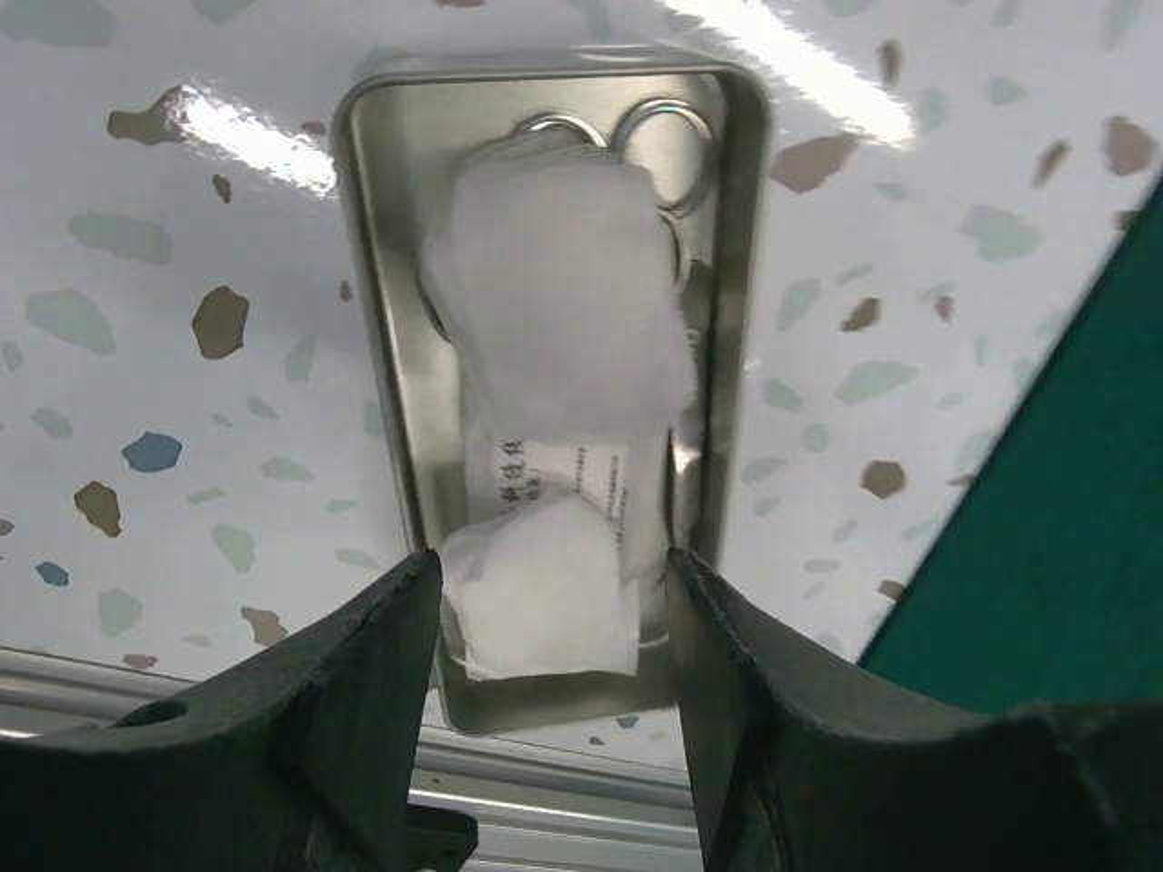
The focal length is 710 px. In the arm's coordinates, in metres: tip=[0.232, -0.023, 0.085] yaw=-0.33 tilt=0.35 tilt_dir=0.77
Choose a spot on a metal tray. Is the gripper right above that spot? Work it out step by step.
Metal tray: pixel (406, 122)
Where the gripper would land: (531, 445)
Error right in the image: about -0.024 m
Error up in the image: about 0.077 m
Image right, in the arm's axes = (cos(yaw), sin(yaw)) = (cos(-0.33), sin(-0.33)) = (0.946, -0.324)
Image up, in the arm's axes = (-sin(yaw), cos(yaw)) = (0.324, 0.946)
Move = error right * image right + error up * image up = -0.024 * (0.946, -0.324) + 0.077 * (0.324, 0.946) = (0.002, 0.081) m
Goal = tip + move = (0.232, -0.023) + (0.002, 0.081) = (0.234, 0.058) m
Distance to move = sqrt(0.002^2 + 0.081^2) = 0.081 m
Lined up (within 0.02 m)? 0.081 >= 0.02, so no
